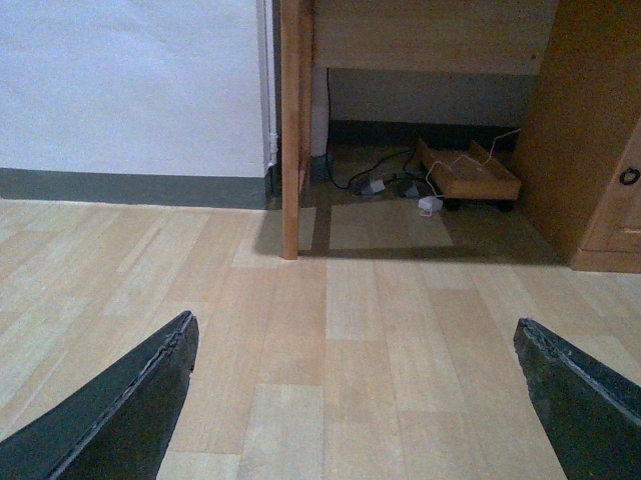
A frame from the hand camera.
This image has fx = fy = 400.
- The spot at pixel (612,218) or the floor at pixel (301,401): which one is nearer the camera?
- The floor at pixel (301,401)
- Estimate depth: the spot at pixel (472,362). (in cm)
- 76.4 centimetres
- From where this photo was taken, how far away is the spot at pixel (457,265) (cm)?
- 104.6 centimetres
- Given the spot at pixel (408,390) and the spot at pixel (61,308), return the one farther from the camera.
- The spot at pixel (61,308)
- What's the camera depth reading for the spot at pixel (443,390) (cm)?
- 70.5 centimetres
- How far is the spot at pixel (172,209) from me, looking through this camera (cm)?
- 130.2 centimetres
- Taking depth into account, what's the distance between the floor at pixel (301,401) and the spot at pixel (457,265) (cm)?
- 57.7 centimetres
